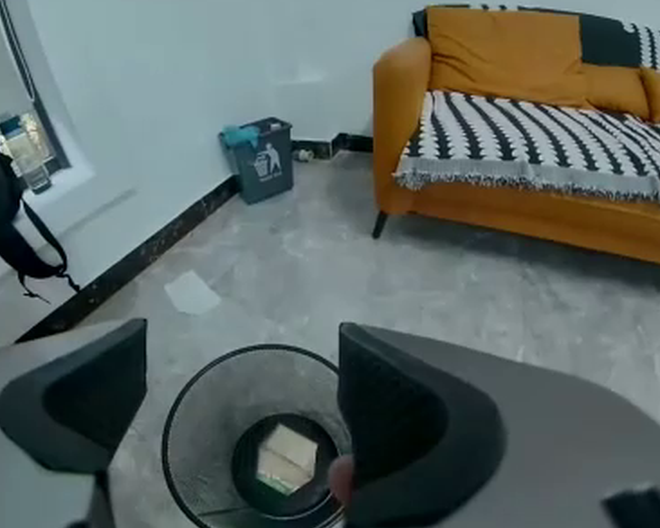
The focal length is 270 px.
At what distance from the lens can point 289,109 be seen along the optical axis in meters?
1.169

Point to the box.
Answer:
(285, 458)

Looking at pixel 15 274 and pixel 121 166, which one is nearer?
pixel 15 274

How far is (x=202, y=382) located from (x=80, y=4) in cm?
88.9

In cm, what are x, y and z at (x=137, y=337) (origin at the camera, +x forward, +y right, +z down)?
(6.9, -5.5, 2.5)

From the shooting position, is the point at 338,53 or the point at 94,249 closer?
the point at 94,249

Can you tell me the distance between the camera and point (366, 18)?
2.780ft

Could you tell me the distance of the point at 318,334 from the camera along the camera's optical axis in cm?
66.6

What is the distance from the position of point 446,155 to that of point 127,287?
96.0cm

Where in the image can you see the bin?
(201, 455)

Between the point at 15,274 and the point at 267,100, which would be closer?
the point at 15,274

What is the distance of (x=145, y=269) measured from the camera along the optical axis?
0.789 metres

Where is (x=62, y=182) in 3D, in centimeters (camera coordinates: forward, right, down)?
(50.0, -74.0, -19.6)

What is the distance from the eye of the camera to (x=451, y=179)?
1.896 feet

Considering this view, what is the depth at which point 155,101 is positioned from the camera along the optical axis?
23.79 inches

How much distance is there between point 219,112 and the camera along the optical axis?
2.806 ft

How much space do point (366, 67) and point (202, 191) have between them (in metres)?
0.865

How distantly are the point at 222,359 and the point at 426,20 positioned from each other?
45.13 inches

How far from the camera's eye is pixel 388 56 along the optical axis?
50.4 cm

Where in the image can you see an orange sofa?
[579,218]
